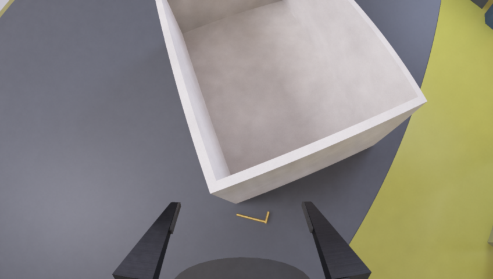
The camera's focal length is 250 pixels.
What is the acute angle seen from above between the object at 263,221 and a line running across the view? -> 15 degrees
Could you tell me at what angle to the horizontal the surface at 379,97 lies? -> 90 degrees
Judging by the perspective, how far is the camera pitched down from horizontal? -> 72 degrees
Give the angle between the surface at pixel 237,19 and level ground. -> 0 degrees
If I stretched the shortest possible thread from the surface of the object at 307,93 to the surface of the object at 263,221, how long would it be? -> 1 centimeter
